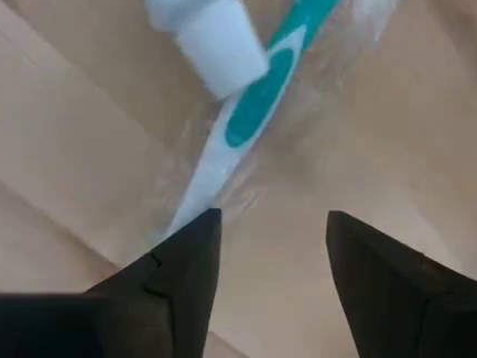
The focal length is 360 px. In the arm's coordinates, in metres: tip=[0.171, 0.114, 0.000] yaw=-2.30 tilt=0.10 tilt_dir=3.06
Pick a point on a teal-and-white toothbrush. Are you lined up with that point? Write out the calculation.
Teal-and-white toothbrush: pixel (250, 116)
Going straight down, the gripper lands at: (274, 197)
Offset right in the picture ≈ -0.009 m
Offset up in the picture ≈ 0.032 m
Picture right, in the arm's axes = (cos(yaw), sin(yaw)) = (cos(-2.30), sin(-2.30)) = (-0.666, -0.746)
Picture up, in the arm's axes = (-sin(yaw), cos(yaw)) = (0.746, -0.666)
Move = offset right · picture right + offset up · picture up = -0.009 · (-0.666, -0.746) + 0.032 · (0.746, -0.666) = (0.030, -0.015) m
New position = tip + move = (0.171, 0.114) + (0.030, -0.015) = (0.201, 0.099) m
Length of the move = √(0.030² + (-0.015)²) = 0.034 m
Lined up (within 0.02 m)? 0.034 ≥ 0.02, so no
